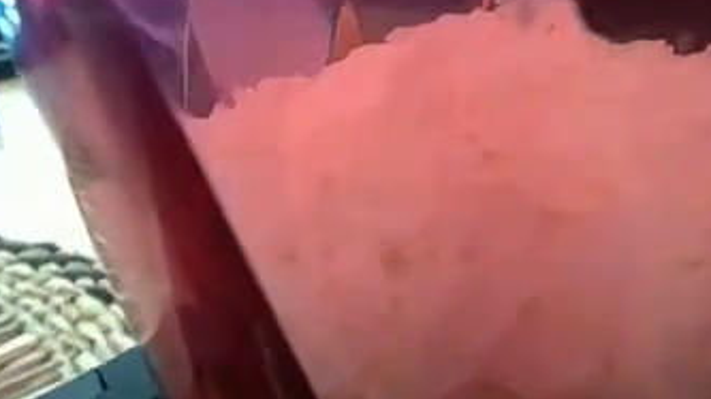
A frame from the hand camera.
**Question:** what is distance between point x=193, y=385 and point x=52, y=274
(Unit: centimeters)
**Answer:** It's about 17 cm.

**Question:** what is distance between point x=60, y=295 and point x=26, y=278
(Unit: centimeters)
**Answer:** It's about 2 cm.

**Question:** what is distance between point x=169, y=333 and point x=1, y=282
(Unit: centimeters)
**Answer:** It's about 18 cm.

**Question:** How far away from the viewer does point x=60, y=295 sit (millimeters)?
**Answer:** About 214 mm.

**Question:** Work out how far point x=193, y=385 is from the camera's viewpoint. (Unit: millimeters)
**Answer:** I'd estimate 69 mm.

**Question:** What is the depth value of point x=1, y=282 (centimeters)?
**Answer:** I'd say 23 cm.

